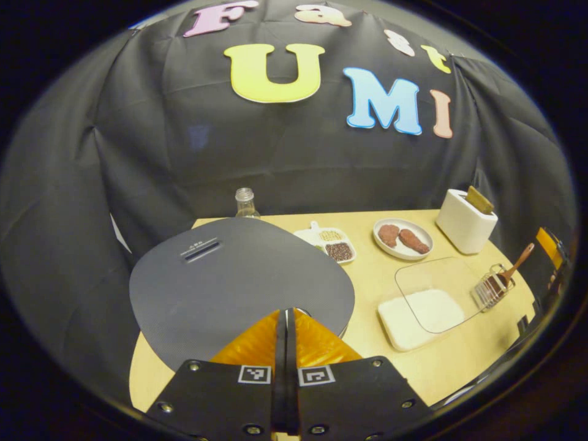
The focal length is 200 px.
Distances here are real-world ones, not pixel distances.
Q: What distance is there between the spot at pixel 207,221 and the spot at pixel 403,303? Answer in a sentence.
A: Going straight from the spot at pixel 207,221 to the spot at pixel 403,303 covers 73.9 cm.
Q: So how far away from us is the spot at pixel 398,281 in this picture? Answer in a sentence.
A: As far as I can tell, the spot at pixel 398,281 is 45.4 cm from the camera.
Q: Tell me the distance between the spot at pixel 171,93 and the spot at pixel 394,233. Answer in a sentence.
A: A string stretched from the spot at pixel 171,93 to the spot at pixel 394,233 would measure 97.8 cm.
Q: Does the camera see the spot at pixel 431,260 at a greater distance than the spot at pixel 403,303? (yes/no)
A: yes
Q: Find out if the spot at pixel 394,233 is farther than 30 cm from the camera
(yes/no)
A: yes
